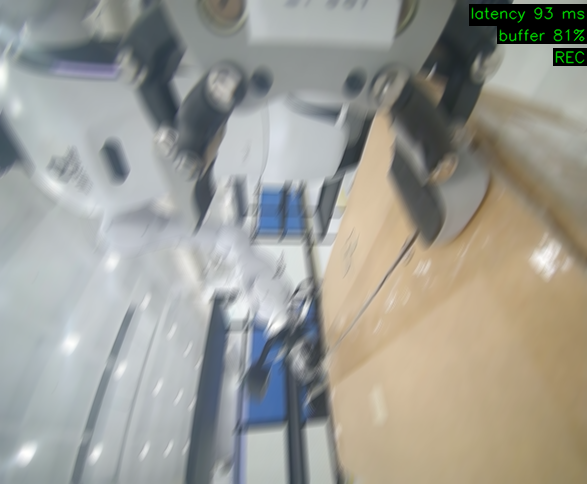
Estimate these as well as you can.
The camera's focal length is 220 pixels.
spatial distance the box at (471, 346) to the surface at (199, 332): 6615 millimeters
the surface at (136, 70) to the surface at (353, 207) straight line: 185 millimeters
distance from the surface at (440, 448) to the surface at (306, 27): 156 millimeters
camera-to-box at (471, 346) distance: 79 millimeters
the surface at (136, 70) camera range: 60 millimeters
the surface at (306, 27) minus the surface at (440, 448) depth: -43 millimeters
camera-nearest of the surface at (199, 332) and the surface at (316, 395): the surface at (316, 395)
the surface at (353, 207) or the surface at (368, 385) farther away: the surface at (353, 207)
